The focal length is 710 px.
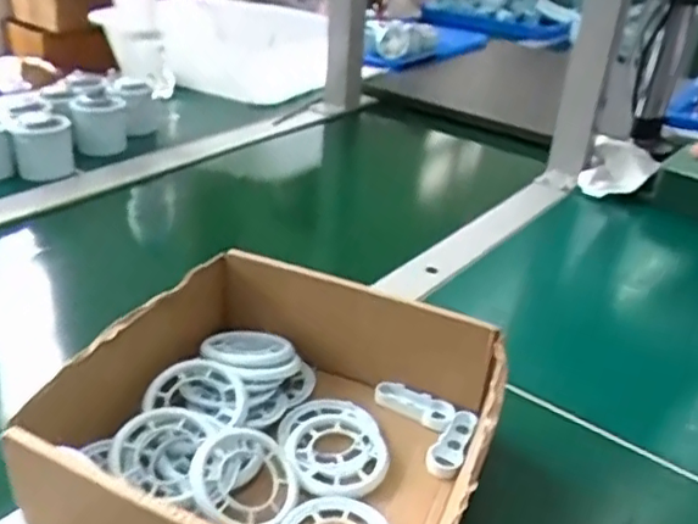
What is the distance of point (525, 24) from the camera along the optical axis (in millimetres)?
1653

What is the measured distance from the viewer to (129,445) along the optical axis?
0.368 meters

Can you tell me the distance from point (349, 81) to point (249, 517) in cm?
70.2

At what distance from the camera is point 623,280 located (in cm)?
81.2

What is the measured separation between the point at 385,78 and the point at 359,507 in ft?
2.782

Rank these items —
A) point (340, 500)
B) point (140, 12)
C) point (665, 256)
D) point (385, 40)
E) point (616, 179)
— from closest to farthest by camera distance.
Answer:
point (340, 500) → point (665, 256) → point (616, 179) → point (140, 12) → point (385, 40)

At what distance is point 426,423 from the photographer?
17.09 inches

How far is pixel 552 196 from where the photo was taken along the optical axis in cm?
77.7

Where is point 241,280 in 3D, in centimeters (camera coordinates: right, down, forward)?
(-7.0, 1.2, 46.3)

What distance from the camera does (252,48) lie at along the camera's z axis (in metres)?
1.126

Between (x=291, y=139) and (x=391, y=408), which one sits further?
(x=291, y=139)

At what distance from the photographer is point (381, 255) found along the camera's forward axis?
1.114 metres

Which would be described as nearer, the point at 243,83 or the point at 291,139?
the point at 291,139

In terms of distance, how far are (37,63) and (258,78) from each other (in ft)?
5.600

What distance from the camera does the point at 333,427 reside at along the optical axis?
0.415 metres

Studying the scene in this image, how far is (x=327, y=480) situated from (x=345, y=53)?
2.167 feet

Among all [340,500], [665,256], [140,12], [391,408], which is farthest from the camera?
[140,12]

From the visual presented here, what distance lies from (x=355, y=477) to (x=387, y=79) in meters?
0.827

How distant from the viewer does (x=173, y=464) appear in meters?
0.384

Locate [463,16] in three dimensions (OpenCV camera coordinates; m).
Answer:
(0.256, -0.548, 1.592)

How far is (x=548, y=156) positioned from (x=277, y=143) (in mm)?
369

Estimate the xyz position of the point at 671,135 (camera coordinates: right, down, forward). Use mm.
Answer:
(373, -146, 824)

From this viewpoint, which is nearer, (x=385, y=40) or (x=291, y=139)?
(x=291, y=139)
